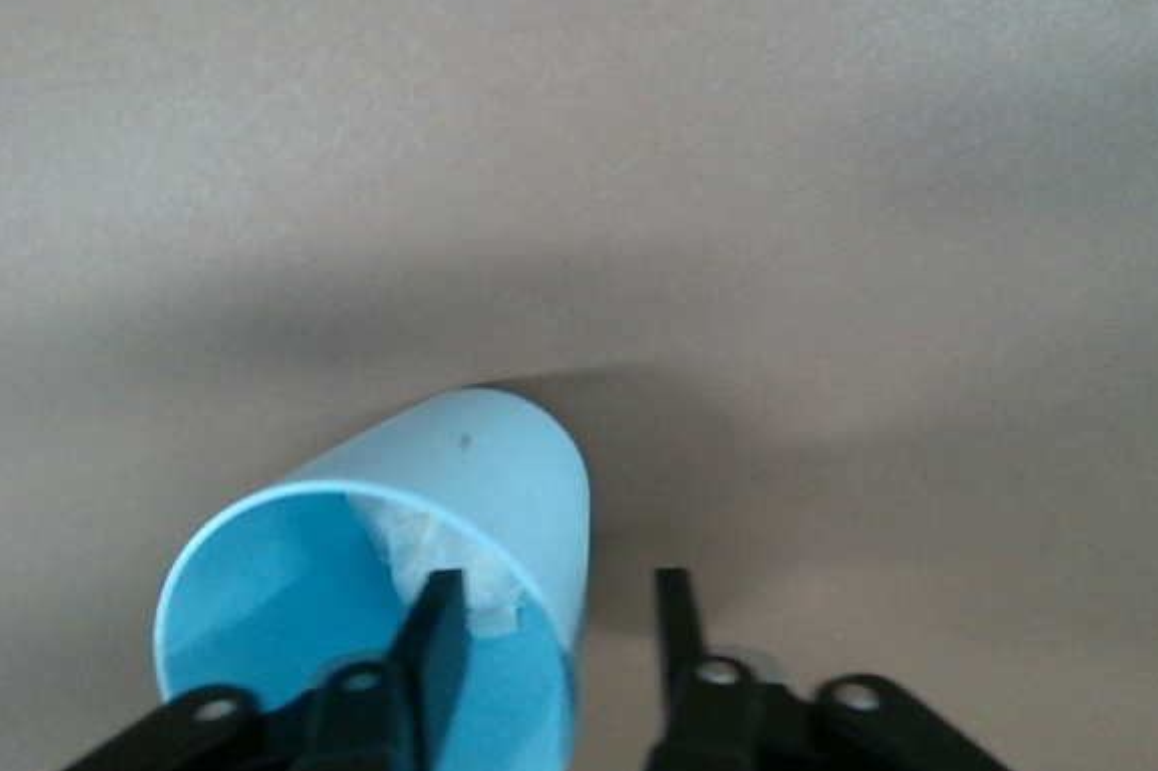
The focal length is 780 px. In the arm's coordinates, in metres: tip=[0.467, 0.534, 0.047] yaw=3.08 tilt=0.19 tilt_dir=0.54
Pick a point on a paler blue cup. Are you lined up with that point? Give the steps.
Paler blue cup: at (281, 591)
Spot straight below the gripper: (591, 516)
Offset right in the picture ≈ -0.060 m
Offset up in the picture ≈ 0.002 m
Picture right, in the arm's axes = (cos(yaw), sin(yaw)) = (cos(3.08), sin(3.08)) = (-0.998, 0.062)
Picture up, in the arm's axes = (-sin(yaw), cos(yaw)) = (-0.062, -0.998)
Move = offset right * picture right + offset up * picture up = -0.060 * (-0.998, 0.062) + 0.002 * (-0.062, -0.998) = (0.060, -0.006) m
Target = tip + move = (0.467, 0.534) + (0.060, -0.006) = (0.527, 0.528) m
Length of the move = sqrt(0.060^2 + (-0.006)^2) = 0.060 m
Lined up (within 0.02 m)? 0.060 >= 0.02, so no
